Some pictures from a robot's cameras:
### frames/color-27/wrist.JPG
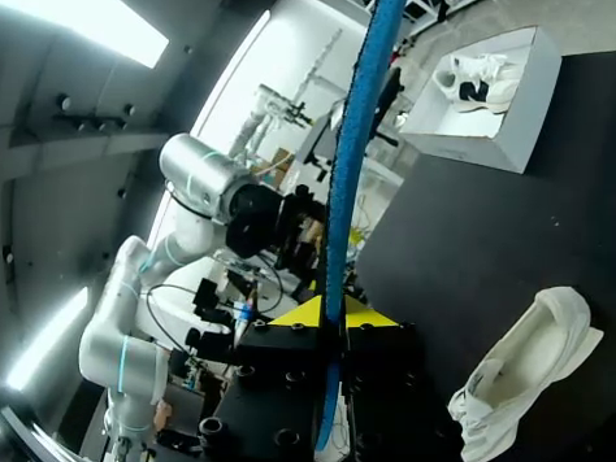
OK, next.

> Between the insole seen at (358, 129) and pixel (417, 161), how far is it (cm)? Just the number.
73.4
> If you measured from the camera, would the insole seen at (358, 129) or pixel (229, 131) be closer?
insole seen at (358, 129)
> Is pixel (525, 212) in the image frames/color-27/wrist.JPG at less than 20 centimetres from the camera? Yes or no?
no
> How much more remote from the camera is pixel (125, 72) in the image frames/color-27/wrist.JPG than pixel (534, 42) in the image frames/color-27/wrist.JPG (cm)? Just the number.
218.1
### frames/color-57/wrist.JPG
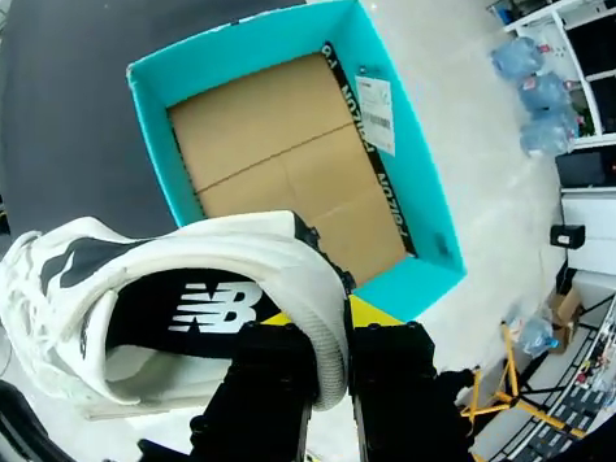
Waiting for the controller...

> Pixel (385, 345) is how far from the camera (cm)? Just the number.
7.9
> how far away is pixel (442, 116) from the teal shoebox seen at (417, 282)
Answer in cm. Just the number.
135.5
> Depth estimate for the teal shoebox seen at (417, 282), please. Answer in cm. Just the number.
38.4
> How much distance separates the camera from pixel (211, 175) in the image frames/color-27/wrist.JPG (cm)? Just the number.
39.7
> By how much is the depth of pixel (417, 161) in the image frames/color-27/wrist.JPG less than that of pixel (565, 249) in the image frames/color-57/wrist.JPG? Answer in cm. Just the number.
122.3
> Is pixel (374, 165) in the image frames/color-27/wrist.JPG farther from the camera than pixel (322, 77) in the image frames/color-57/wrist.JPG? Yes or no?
yes
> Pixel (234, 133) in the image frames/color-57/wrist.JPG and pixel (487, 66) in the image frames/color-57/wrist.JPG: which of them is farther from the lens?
pixel (487, 66) in the image frames/color-57/wrist.JPG
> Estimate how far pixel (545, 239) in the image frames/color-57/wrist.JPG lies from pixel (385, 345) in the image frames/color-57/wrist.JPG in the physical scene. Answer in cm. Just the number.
266.3
